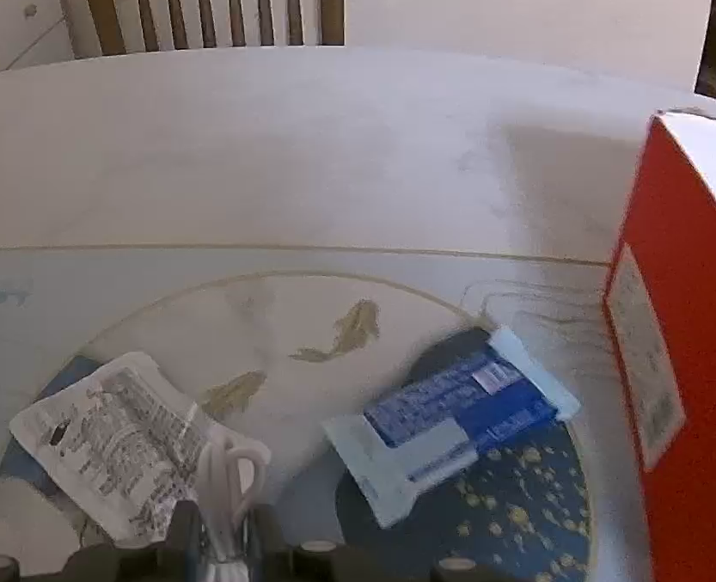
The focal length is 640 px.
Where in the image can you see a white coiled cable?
(228, 571)

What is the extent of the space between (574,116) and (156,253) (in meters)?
0.321

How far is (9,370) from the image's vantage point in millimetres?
264

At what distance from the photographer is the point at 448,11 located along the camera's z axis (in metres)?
1.046

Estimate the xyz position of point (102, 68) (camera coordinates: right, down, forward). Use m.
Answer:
(-0.216, -0.205, 0.519)

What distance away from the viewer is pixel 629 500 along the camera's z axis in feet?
0.740

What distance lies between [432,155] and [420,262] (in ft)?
0.352

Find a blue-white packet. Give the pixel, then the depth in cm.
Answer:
(448,438), 22.8 cm

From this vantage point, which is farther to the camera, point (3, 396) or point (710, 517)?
point (3, 396)

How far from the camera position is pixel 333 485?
0.228 meters

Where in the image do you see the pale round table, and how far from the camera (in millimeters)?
(240,166), 389 millimeters

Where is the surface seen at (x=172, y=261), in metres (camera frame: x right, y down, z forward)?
(-0.094, -0.016, 0.321)

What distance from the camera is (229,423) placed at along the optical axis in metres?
0.248

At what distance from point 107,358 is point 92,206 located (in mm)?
129

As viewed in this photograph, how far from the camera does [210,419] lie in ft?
0.809

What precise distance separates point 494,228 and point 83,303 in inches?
8.58

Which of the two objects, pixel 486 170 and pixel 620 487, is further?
pixel 486 170

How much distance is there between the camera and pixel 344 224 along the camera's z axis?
34.5cm

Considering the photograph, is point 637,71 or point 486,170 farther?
point 637,71

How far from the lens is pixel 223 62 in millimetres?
514
